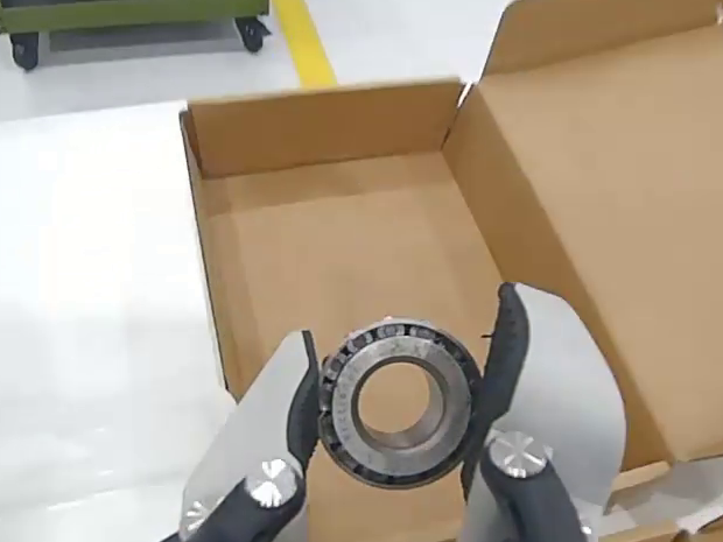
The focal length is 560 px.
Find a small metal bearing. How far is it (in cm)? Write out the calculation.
Pixel: (411, 457)
Opposite edges: (384, 486), (408, 320)
Size in pixels = √((408 - 384)² + (486 - 320)²) = 168 px
True size ≈ 3.6 cm
Distance from the camera = focal length × true size / size in pixels = 560 × 3.6 / 168 = 12.0 cm
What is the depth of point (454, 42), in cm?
155.4
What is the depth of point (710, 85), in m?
0.386
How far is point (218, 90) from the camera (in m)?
1.364
